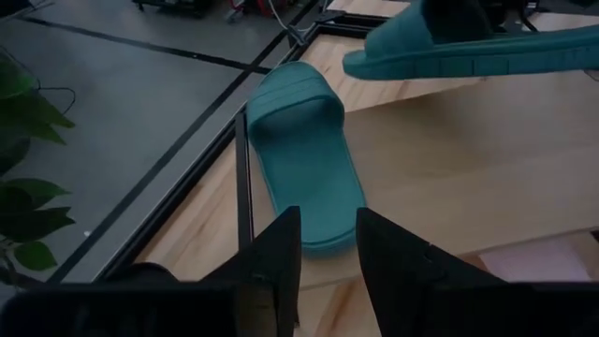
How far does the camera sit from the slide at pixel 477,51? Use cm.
About 24 cm from the camera.

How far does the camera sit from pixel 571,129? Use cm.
About 31 cm from the camera.

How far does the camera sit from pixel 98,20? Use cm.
About 331 cm from the camera.

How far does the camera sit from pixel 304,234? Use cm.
About 25 cm from the camera.

